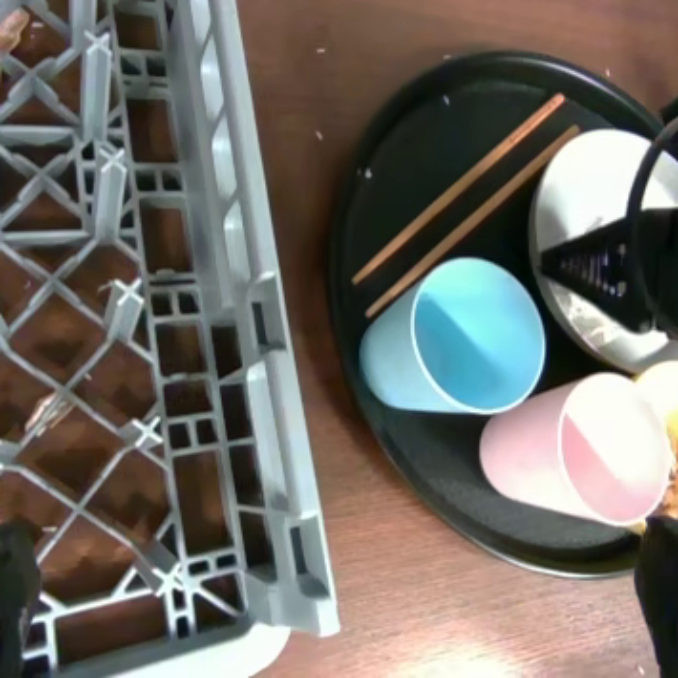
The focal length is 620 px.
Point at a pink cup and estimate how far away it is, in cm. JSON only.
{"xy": [589, 459], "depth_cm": 36.9}
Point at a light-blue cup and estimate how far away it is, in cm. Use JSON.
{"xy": [451, 344], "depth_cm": 35.5}
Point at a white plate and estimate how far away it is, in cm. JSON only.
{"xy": [589, 174], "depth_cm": 46.1}
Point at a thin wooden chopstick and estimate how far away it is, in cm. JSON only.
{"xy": [554, 104], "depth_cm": 47.0}
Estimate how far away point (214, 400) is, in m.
0.317
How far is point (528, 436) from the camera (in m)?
0.333
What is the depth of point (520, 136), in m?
0.453
